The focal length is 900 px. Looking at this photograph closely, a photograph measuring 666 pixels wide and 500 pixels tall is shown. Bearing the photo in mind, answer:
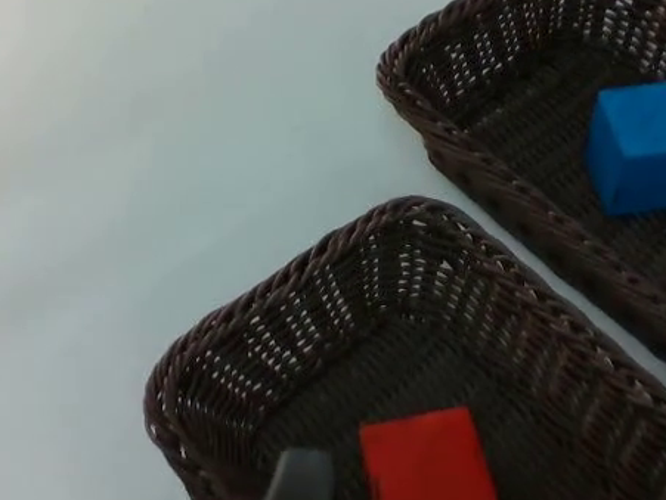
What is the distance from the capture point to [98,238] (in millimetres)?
549

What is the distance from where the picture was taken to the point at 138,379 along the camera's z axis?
19.34 inches

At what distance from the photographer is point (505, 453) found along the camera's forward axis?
1.461ft

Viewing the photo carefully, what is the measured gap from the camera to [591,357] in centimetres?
42.1

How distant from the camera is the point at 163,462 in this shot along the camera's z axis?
0.463 metres

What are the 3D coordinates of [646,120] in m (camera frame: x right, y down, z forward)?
(0.165, -0.068, 0.488)

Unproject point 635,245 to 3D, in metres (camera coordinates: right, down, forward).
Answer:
(0.166, -0.002, 0.508)

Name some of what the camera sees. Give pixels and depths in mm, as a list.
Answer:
- blue cube (651,146): 477 mm
- red cube (427,483): 385 mm

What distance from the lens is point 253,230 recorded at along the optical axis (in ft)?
1.794

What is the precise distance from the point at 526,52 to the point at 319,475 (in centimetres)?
52.0

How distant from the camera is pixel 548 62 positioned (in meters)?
0.593

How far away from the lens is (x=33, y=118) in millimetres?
610

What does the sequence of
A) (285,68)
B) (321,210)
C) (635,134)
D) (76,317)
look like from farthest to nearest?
(285,68) > (321,210) > (76,317) > (635,134)

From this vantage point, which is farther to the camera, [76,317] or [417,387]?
[76,317]

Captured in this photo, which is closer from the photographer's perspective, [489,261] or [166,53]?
[489,261]

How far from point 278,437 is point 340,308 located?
7.5 centimetres

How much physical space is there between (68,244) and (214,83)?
0.513ft

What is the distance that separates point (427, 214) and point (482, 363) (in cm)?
8.3
